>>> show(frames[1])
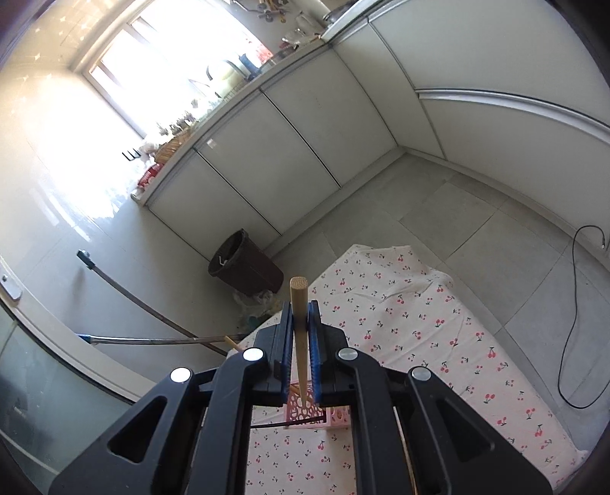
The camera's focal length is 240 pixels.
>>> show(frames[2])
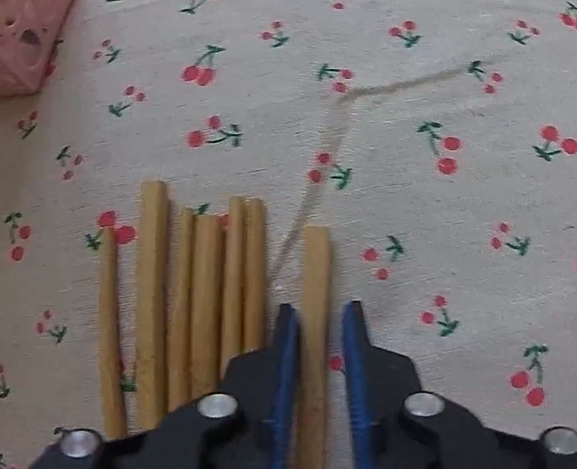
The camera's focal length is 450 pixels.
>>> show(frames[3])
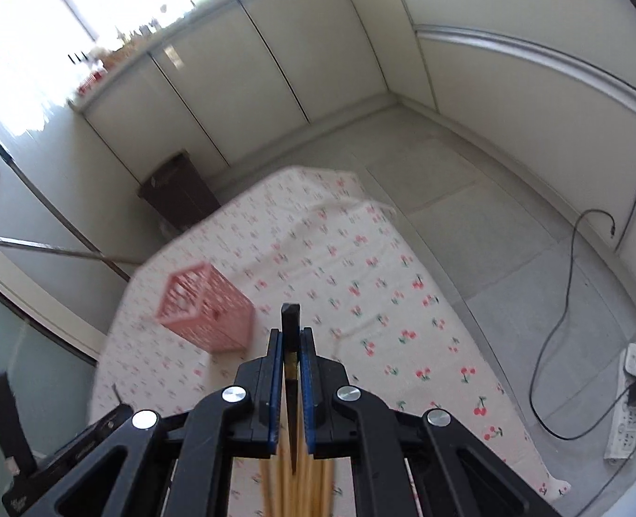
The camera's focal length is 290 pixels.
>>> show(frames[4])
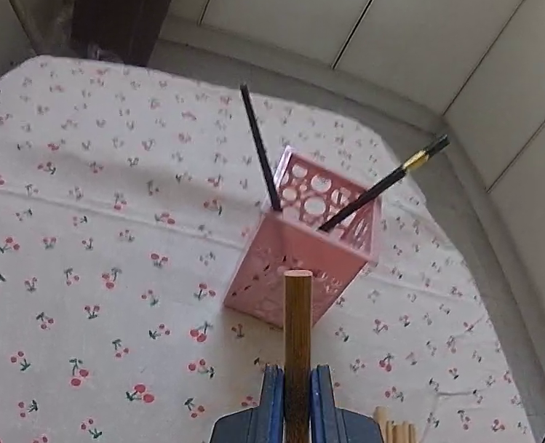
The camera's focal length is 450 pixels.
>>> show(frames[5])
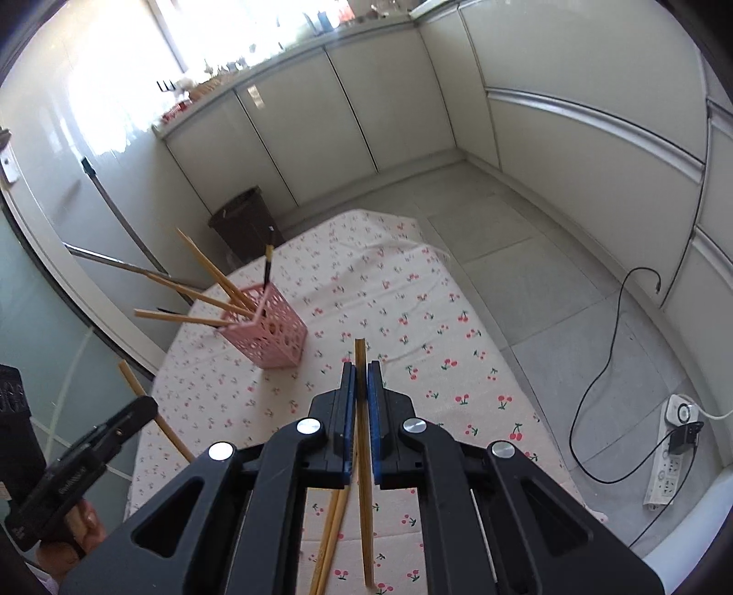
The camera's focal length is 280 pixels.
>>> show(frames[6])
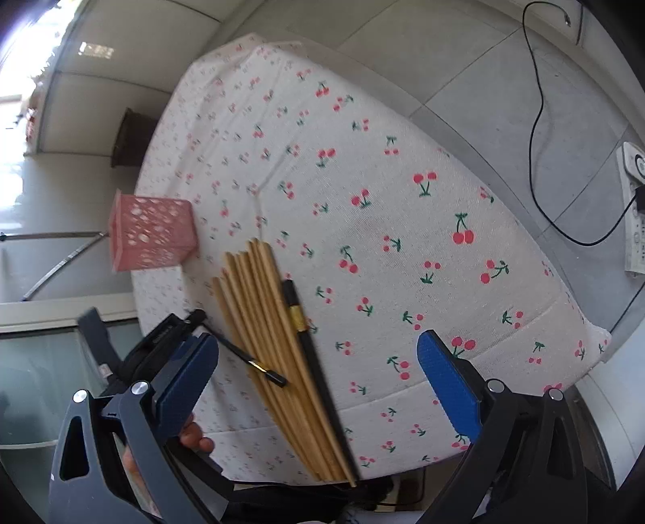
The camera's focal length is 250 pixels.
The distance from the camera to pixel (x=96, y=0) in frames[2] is 168 mm.
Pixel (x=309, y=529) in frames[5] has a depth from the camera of 213 mm.
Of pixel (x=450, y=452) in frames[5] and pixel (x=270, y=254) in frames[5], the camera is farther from pixel (x=270, y=254) in frames[5].
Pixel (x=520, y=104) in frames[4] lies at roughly 1037 mm from the camera.
